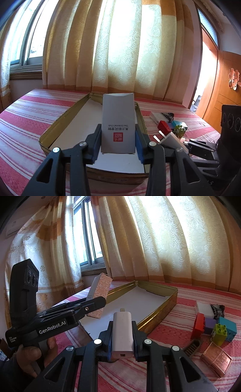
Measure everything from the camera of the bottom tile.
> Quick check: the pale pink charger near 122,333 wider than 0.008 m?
Yes.
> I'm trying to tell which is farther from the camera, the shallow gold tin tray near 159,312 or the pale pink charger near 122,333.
The shallow gold tin tray, I'd say.
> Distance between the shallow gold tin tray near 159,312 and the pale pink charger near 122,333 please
Around 13.3 cm.
